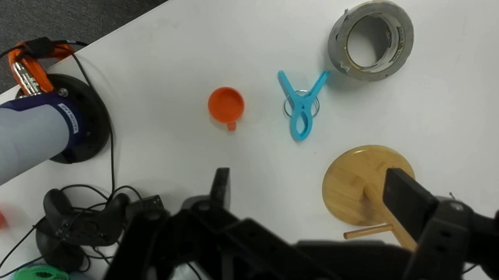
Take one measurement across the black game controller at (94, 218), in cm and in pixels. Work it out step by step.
Actual span ≈ 14.6 cm
Edge pixels: (46, 215), (124, 221)
Apparent span = sqrt((124 - 46)^2 + (221 - 215)^2) = 78 px
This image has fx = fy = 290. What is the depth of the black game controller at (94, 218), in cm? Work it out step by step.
Distance = focal length * actual span / apparent span = 290 * 14.6 / 78 = 54.3 cm
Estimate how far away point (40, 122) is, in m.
0.402
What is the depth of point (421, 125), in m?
0.490
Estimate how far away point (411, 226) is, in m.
0.132
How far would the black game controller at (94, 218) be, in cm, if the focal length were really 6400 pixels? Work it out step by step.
Distance = focal length * actual span / apparent span = 6400 * 14.6 / 78 = 1197.9 cm
